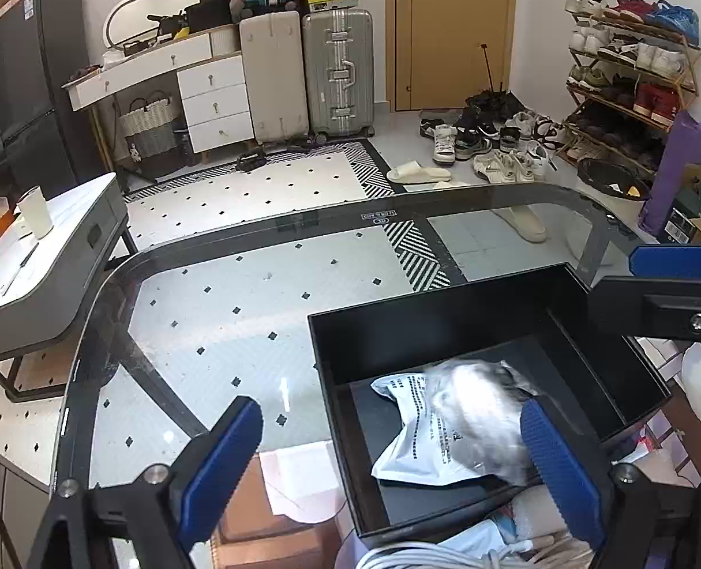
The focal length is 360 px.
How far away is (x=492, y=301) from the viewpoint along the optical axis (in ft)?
0.688

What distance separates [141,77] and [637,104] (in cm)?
227.1

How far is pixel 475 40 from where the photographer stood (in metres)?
1.846

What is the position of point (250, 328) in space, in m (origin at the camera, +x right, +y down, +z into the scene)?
(-0.247, 0.105, 0.845)

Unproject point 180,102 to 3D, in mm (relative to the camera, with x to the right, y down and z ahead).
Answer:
(-926, -961, 1551)

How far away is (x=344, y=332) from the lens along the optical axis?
19.8 centimetres

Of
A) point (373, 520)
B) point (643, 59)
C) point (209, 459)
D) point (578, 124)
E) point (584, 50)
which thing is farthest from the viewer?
point (578, 124)

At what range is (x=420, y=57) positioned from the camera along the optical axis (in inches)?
75.64

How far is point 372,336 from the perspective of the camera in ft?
0.672

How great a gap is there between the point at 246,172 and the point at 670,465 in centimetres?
174.7

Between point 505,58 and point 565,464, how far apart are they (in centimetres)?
268.2

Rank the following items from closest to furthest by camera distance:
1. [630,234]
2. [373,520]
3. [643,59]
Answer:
[373,520] < [630,234] < [643,59]

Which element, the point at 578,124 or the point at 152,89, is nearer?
the point at 578,124

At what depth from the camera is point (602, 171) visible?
0.881 meters

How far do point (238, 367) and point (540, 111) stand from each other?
2273mm

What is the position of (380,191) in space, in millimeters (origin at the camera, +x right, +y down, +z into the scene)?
(109, -354, 1316)

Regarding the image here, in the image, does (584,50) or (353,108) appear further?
(353,108)

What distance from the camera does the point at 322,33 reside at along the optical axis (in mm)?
1376

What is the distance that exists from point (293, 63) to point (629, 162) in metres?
1.620

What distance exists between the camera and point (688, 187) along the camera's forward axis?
0.837 metres

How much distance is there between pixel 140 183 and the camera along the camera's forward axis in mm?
1748

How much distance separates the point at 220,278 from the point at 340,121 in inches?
44.11

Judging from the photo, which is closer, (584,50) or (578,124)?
(584,50)
